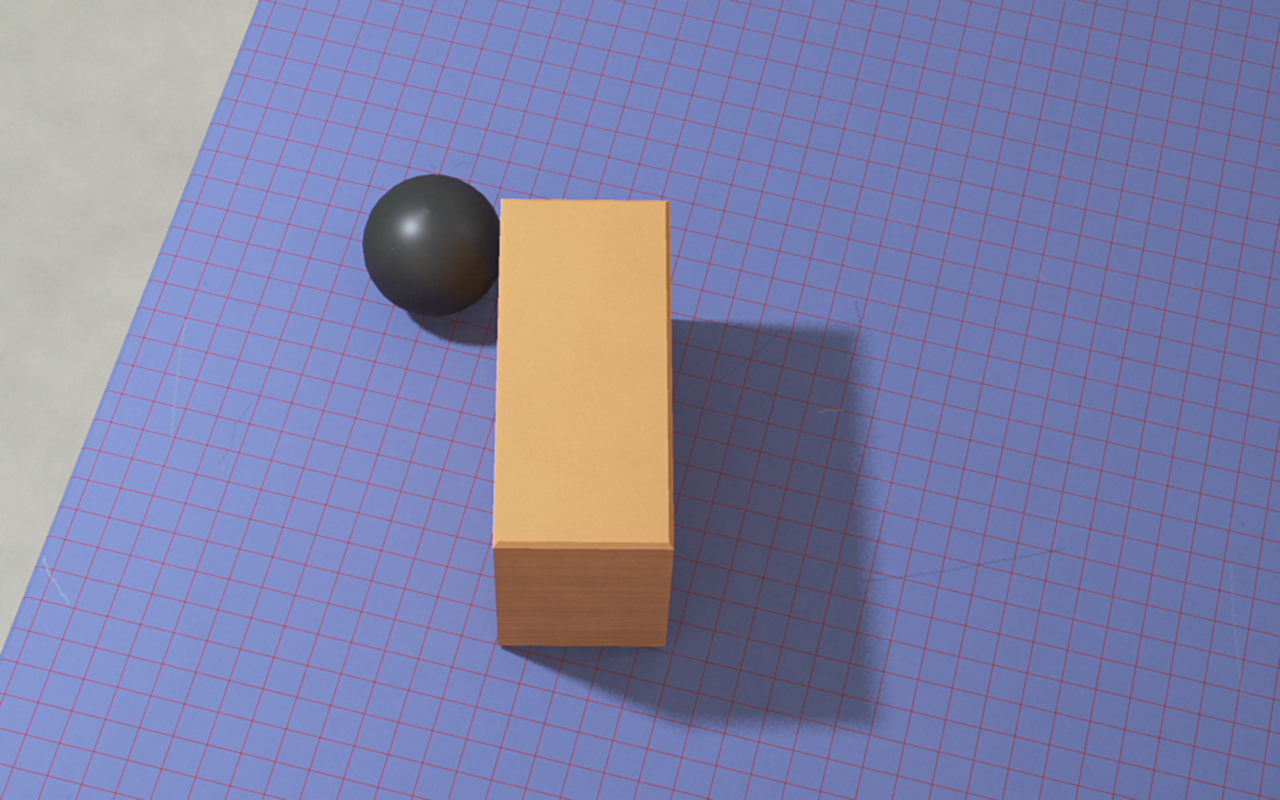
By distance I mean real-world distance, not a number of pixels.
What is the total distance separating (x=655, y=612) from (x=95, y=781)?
0.17 meters

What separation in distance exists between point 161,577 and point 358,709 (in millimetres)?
73

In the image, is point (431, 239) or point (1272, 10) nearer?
point (431, 239)

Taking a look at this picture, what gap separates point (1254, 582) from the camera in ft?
2.66

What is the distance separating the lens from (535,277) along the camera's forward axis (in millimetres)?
773

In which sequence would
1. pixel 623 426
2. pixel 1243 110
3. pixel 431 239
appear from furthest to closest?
pixel 1243 110
pixel 431 239
pixel 623 426

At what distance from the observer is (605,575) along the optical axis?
0.75m

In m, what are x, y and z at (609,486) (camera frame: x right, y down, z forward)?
(-0.008, 0.024, 0.742)

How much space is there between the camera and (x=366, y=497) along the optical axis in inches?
32.14

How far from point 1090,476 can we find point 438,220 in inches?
8.42

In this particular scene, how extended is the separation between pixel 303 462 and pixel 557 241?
0.11 meters

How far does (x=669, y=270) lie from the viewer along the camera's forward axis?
77.6 cm

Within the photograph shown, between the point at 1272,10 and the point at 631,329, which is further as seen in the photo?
the point at 1272,10

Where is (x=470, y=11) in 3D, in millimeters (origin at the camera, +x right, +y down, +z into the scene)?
(-57, -130, 903)

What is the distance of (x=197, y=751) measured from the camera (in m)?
0.78

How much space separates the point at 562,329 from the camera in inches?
30.12

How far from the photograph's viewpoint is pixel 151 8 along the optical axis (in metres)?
1.69
